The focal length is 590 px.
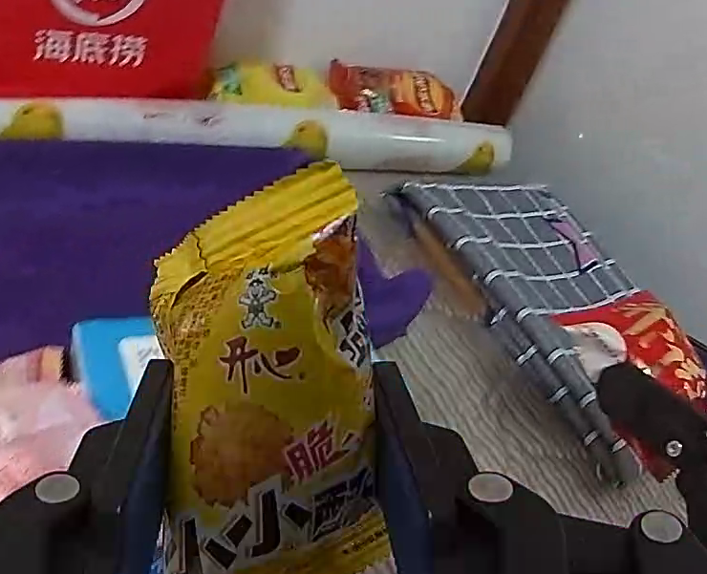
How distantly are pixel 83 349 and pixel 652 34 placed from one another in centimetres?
71.1

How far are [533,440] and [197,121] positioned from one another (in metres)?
0.365

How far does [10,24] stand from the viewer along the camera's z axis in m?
0.371

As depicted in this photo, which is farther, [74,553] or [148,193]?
[148,193]

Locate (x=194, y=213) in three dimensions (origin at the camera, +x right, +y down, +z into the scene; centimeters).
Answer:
(-12.5, -5.7, 44.7)

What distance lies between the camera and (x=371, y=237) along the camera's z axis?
1.734 ft

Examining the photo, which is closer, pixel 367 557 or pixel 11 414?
pixel 367 557

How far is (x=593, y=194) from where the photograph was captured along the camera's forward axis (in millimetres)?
739

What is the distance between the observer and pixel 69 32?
1.319 ft

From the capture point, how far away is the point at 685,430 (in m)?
0.151

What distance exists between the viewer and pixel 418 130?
0.614 m

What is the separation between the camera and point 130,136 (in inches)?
17.04

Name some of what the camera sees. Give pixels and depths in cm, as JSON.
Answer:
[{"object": "purple towel", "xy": [53, 234], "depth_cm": 37.2}, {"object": "lemon-print paper roll", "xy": [91, 129], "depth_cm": 41.2}, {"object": "yellow foil biscuit packet", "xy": [267, 406], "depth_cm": 9.2}]

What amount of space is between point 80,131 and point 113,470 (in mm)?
401

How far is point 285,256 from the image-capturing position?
9.6cm

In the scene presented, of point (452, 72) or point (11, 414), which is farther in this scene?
point (452, 72)

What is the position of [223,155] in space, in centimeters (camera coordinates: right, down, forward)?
(-11.0, -11.1, 48.1)

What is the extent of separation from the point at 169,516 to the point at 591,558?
6.8cm
